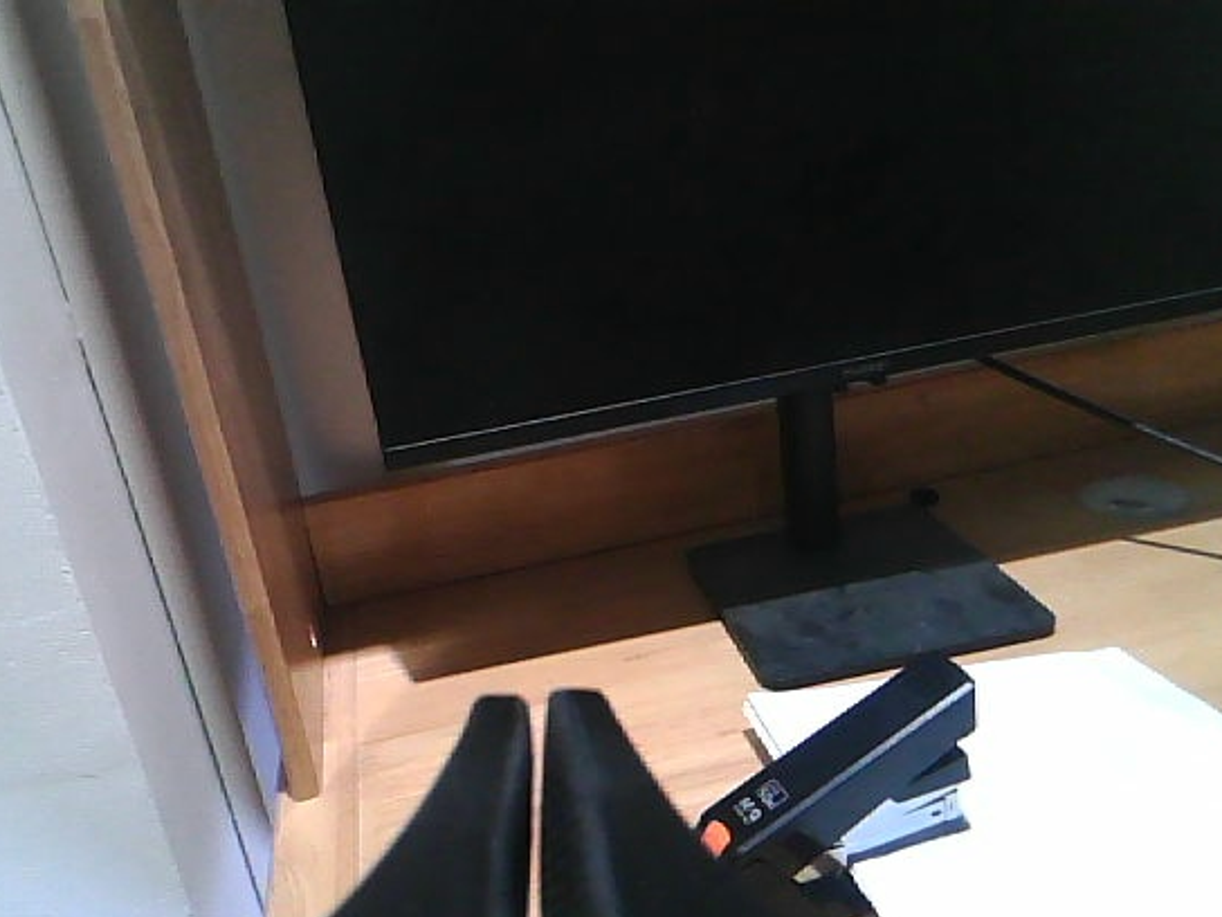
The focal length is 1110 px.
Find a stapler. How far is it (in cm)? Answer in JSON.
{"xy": [868, 785], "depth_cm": 44.8}
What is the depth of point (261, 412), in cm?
67.9
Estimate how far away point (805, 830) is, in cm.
44.7
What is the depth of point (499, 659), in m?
0.678
